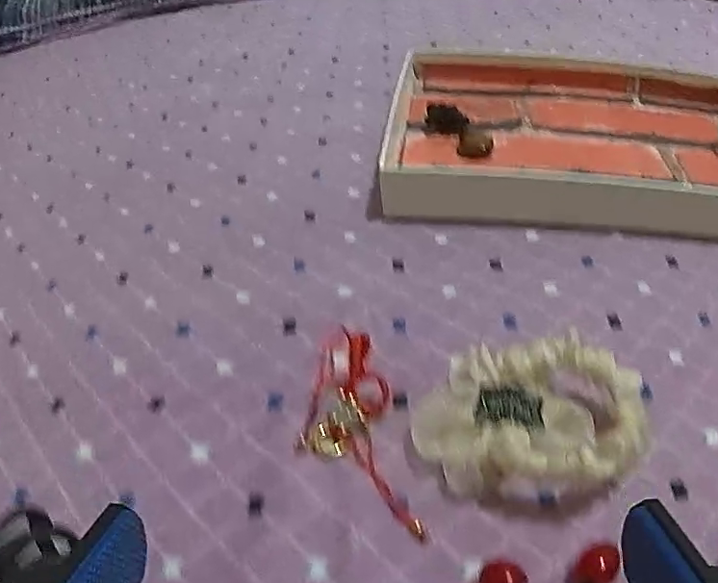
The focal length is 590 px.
closer one? the surface at <397, 550> / the surface at <405, 443> The surface at <397, 550>
How far away from the viewer does the surface at <512, 129> sit? 44.5 centimetres
Need to know how much deeper the surface at <358, 222> is than the surface at <716, 422>. 14.0 centimetres
How far off is the surface at <539, 185> from whoever took this picture? 32.7 centimetres
Guess how far the surface at <166, 501> is from the lens. 20.7 centimetres
Not the pixel distance, the real one: how far is the surface at <405, 443> from the surface at <716, 422>? 13.5 centimetres
Could you work out the distance between the surface at <397, 550> and the surface at <539, 185>? 22.3 centimetres
